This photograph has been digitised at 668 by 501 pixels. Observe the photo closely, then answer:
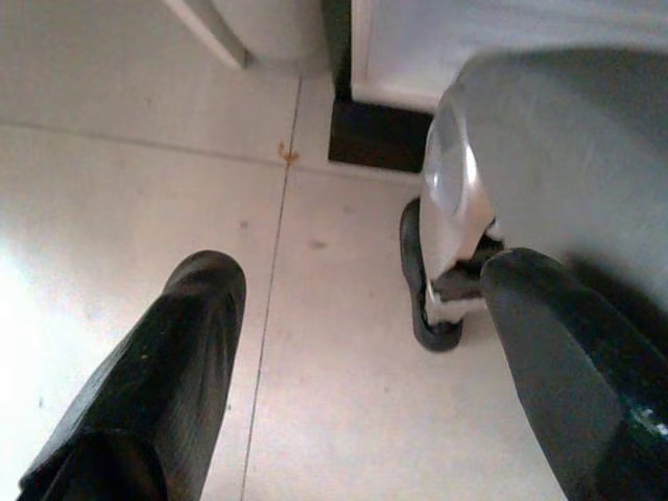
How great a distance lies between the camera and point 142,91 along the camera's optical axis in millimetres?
557

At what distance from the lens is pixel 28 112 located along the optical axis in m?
0.57

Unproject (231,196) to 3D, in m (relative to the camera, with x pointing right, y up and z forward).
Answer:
(-0.141, 0.069, 0.560)

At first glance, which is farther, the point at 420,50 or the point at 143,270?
the point at 143,270

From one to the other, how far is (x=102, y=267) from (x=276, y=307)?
9.52 inches

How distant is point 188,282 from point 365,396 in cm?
52.6

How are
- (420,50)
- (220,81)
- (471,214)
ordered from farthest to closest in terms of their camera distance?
1. (220,81)
2. (420,50)
3. (471,214)

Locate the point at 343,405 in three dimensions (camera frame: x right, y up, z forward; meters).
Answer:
(0.007, -0.211, 0.569)

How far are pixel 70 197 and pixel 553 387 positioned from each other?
2.120 feet

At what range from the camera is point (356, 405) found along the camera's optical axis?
56.9 centimetres

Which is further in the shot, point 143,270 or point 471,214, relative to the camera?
point 143,270

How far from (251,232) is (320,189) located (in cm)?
10.9

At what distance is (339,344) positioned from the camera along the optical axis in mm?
564

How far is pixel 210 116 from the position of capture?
55.4cm

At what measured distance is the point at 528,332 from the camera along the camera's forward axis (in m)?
0.08

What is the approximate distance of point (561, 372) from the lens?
0.07m

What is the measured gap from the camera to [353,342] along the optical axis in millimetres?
563

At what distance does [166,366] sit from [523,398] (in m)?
0.07

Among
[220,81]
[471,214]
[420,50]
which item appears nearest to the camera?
[471,214]

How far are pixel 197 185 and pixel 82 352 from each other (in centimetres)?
28.0

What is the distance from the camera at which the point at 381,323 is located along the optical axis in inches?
22.02

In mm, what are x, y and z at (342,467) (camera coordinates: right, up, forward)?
(6, -296, 572)
